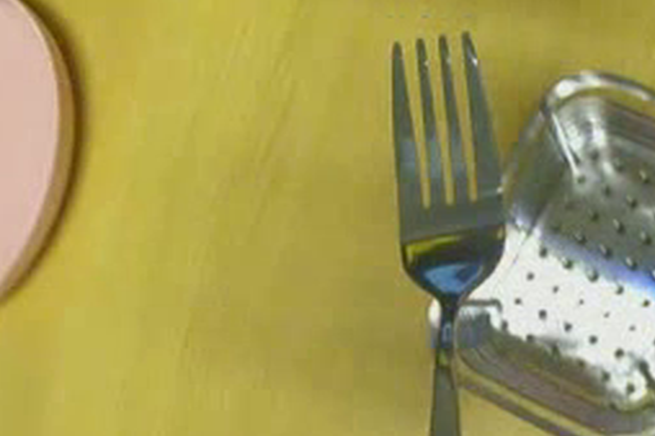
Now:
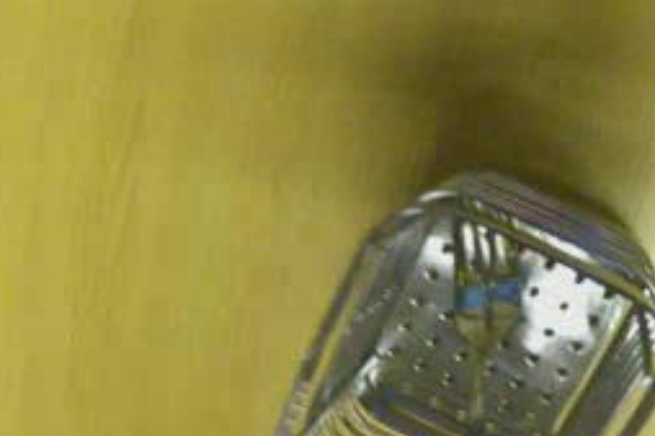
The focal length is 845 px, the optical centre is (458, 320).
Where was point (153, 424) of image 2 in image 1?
[257, 399]
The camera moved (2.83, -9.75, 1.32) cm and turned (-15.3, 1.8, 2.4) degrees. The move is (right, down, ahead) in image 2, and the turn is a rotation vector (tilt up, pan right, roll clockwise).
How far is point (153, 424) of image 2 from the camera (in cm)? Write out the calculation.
Match in image 1: (257, 399)
Lens distortion: too large to triangulate
Depth ≈ 32.2 cm
